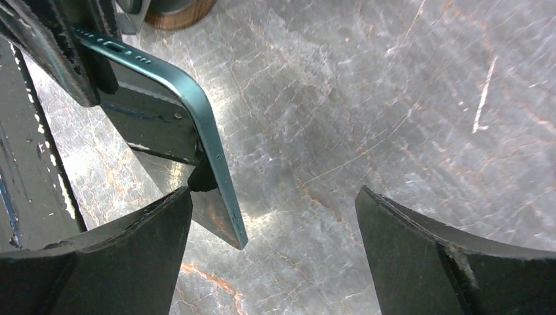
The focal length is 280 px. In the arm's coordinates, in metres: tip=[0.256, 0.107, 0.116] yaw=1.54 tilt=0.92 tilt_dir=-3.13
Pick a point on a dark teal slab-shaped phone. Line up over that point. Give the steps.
Dark teal slab-shaped phone: pixel (210, 150)
Where the gripper would land: (282, 180)
Error right in the image ≈ -0.020 m
Error up in the image ≈ 0.018 m
Image right, in the arm's axes = (cos(yaw), sin(yaw)) = (cos(1.54), sin(1.54)) = (0.031, 1.000)
Image up, in the arm's axes = (-sin(yaw), cos(yaw)) = (-1.000, 0.031)
Move = error right · image right + error up · image up = -0.020 · (0.031, 1.000) + 0.018 · (-1.000, 0.031) = (-0.019, -0.019) m
New position = tip + move = (0.256, 0.107) + (-0.019, -0.019) = (0.237, 0.088) m
Distance to move = √((-0.019)² + (-0.019)²) = 0.027 m
Lined up to begin with (within 0.02 m)? 0.027 ≥ 0.02, so no
